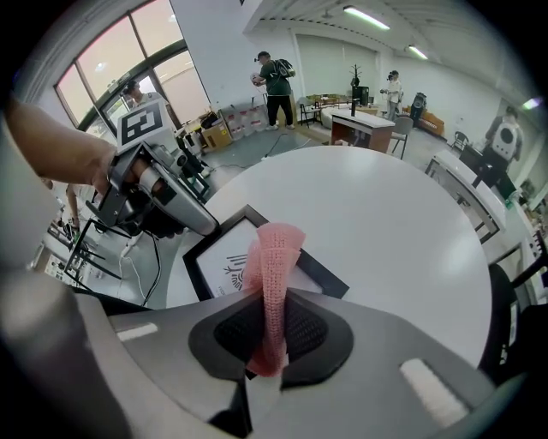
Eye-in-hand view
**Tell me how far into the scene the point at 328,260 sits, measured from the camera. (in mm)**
125mm

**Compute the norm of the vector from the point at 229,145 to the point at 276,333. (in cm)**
311.3cm

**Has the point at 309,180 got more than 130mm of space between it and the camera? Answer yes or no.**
yes

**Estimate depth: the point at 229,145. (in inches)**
96.9in

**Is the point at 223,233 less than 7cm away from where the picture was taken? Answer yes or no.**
no

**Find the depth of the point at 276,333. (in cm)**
8.1cm

